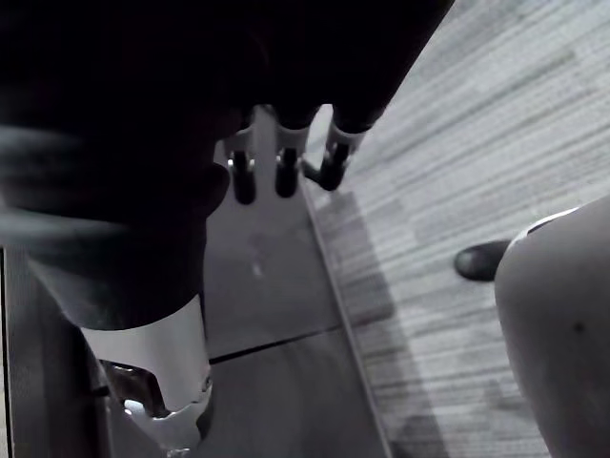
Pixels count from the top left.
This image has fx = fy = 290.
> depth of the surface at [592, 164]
430 millimetres
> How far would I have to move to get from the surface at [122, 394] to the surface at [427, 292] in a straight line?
590 millimetres
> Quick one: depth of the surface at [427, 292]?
574 millimetres
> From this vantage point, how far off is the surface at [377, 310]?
632 millimetres
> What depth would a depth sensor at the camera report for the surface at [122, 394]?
73 millimetres
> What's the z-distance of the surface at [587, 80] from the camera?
439 millimetres
